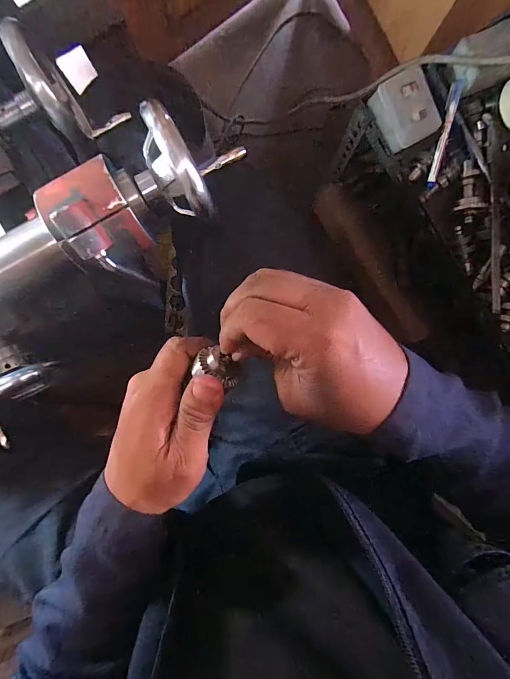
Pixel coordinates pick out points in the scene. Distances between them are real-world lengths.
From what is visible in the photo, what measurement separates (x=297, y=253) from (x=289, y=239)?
0.05 meters

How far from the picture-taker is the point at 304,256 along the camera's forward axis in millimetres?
1160

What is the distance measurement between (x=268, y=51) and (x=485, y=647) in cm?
128.4

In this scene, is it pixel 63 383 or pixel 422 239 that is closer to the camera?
pixel 63 383

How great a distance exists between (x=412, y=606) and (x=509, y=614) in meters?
0.05

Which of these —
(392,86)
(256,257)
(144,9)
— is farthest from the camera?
(256,257)

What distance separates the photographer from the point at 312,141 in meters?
1.01

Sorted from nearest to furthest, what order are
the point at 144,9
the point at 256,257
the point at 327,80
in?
the point at 144,9
the point at 327,80
the point at 256,257

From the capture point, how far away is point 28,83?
35.6 centimetres

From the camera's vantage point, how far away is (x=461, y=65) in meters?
0.47

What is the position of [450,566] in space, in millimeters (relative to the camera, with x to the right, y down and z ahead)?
(116, 135, 208)

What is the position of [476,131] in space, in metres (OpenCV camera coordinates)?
(0.323, -0.303, 0.510)

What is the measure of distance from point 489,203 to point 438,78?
0.19m

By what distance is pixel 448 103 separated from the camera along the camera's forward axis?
19.29 inches

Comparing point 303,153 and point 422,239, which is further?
point 303,153

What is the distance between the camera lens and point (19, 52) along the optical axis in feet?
1.14

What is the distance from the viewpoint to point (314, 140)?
3.307 ft

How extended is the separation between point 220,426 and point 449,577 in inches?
11.49

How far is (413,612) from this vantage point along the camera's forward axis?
0.571 ft

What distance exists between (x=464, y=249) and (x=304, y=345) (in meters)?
0.46

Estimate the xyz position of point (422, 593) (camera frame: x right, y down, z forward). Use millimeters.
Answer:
(88, 133, 183)

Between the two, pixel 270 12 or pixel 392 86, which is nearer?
pixel 392 86

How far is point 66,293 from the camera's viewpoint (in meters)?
0.48
